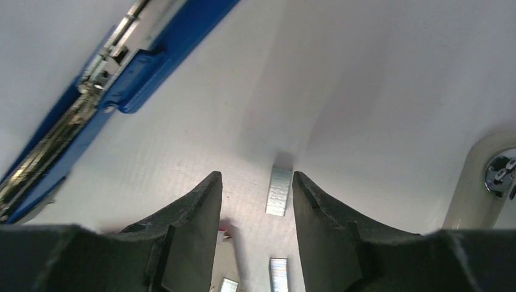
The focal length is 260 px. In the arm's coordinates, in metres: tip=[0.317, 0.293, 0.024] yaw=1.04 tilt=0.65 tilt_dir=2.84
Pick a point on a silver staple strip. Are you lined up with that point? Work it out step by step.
Silver staple strip: at (280, 174)
Spot straight below the gripper: (262, 165)
Error right in the picture ≈ 0.011 m
Error up in the picture ≈ -0.005 m
Picture right, in the arm's axes = (cos(yaw), sin(yaw)) = (cos(1.04), sin(1.04)) = (0.506, 0.862)
Picture up, in the arm's axes = (-sin(yaw), cos(yaw)) = (-0.862, 0.506)
Move = error right * picture right + error up * picture up = 0.011 * (0.506, 0.862) + (-0.005) * (-0.862, 0.506) = (0.010, 0.007) m
New position = tip + move = (0.317, 0.293) + (0.010, 0.007) = (0.327, 0.300) m
Distance to move = sqrt(0.010^2 + 0.007^2) = 0.012 m
Lined up (within 0.02 m)? 0.012 < 0.02, so yes
